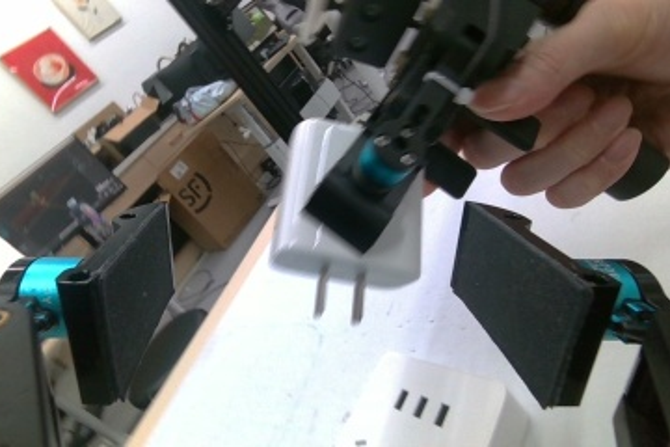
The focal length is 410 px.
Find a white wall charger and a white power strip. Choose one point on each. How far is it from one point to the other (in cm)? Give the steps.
White wall charger: at (311, 252), depth ≈ 12.5 cm
White power strip: at (428, 405), depth ≈ 23.4 cm
Gap in the image plane ≈ 12.4 cm
Depth gap = 23.4 - 12.5 = 10.9 cm
Straight-line distance = √(gap in the image plane² + depth gap²) = √(12.4² + 10.9²) = 16.5 cm
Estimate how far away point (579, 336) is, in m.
0.068
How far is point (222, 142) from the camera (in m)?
2.836
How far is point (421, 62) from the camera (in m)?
0.125
